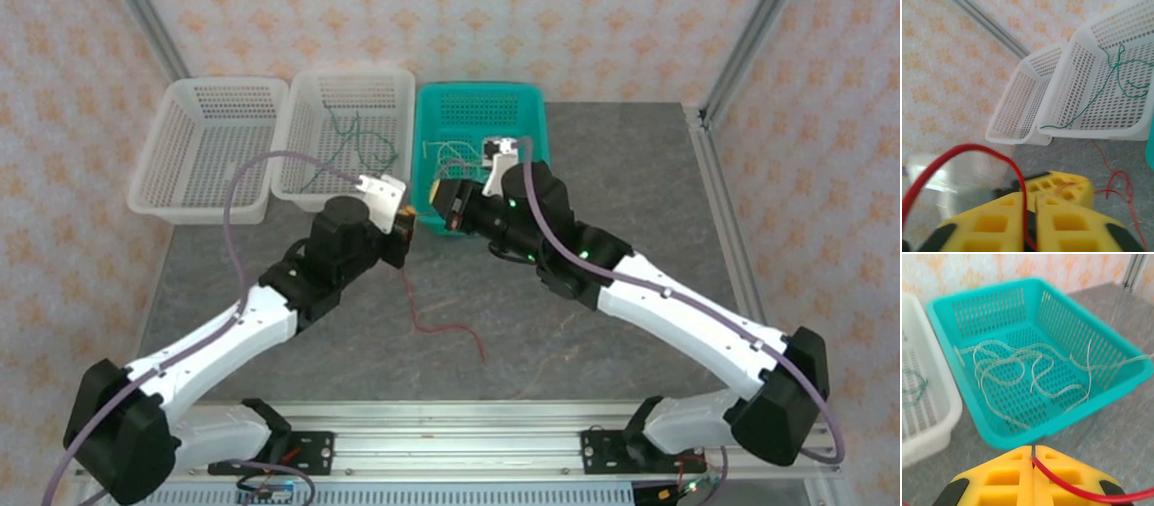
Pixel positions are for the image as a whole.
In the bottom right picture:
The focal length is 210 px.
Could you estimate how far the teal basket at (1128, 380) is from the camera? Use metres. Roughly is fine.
Roughly 0.27 m from the viewpoint.

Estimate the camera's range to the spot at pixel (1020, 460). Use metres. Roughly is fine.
I'd estimate 0.08 m.

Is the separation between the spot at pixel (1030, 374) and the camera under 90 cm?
Yes.

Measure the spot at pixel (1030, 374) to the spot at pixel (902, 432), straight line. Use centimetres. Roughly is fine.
That's roughly 24 cm.

